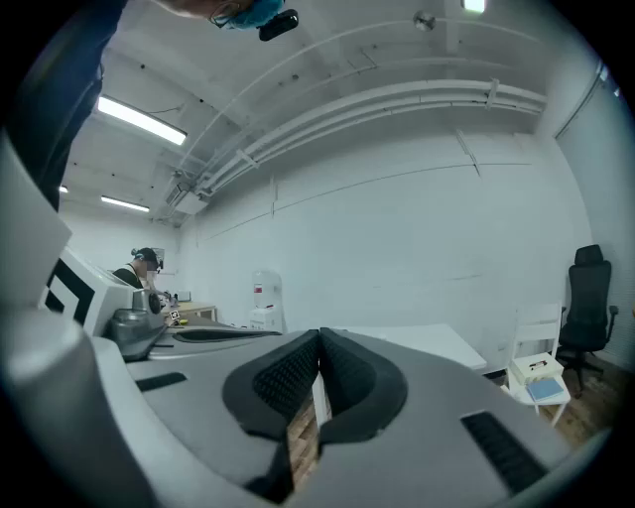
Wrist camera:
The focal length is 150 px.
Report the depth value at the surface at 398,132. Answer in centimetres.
Approximately 131.9 centimetres.
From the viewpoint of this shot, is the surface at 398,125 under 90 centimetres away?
No.
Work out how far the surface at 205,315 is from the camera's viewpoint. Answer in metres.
Approximately 2.576 metres.
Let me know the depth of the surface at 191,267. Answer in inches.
Approximately 127.2 inches.
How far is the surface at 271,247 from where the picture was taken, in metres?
Approximately 1.949 metres.
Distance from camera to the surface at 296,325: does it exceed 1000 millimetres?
Yes.
